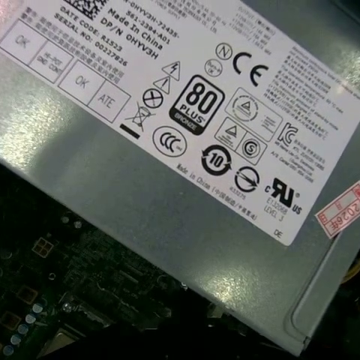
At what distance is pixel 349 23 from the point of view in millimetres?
76

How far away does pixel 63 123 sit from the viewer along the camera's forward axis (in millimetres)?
61

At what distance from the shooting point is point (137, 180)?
6.3cm

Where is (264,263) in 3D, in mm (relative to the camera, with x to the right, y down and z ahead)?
(19, 19, 67)

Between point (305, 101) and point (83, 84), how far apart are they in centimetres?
5.2

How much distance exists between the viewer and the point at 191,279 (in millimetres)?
64

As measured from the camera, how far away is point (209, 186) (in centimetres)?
6.6

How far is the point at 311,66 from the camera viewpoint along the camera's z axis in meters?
0.073

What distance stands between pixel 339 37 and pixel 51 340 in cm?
21.0

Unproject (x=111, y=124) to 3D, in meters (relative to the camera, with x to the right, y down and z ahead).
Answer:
(-0.015, -0.012, 0.063)

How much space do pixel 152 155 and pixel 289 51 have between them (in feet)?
0.138

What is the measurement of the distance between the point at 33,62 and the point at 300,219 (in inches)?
2.69

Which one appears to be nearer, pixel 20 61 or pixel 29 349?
pixel 20 61

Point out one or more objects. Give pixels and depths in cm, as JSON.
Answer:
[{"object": "power-supply label", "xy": [175, 127], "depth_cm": 6.6}]

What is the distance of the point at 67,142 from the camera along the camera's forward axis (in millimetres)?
61

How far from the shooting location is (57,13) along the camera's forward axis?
62 mm

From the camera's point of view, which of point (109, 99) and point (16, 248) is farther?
point (16, 248)
